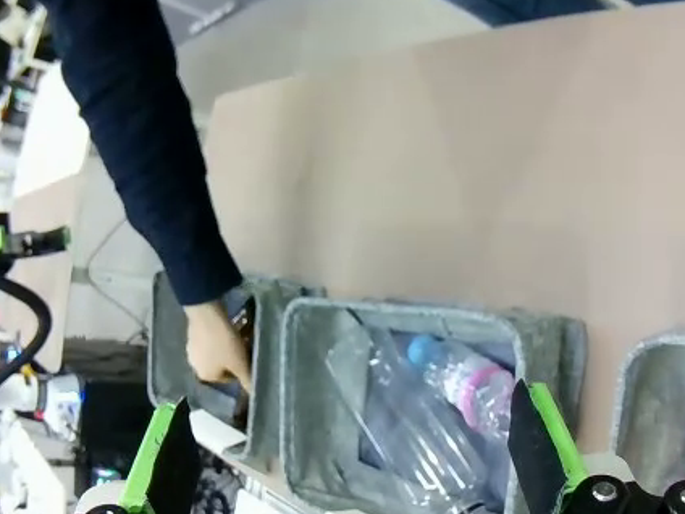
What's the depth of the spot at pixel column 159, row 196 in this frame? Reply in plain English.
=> Estimated at 0.548 meters.
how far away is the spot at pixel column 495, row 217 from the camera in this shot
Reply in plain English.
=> That's 0.573 meters.
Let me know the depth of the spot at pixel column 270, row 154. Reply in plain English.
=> About 0.886 meters from the camera.
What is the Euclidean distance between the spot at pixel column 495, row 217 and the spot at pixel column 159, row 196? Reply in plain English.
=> 0.329 meters
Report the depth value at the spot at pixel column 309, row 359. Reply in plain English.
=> That's 0.634 meters.
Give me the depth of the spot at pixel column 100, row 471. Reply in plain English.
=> Looks like 2.248 meters.
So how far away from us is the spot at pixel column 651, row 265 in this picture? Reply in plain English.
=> Depth: 0.445 meters.
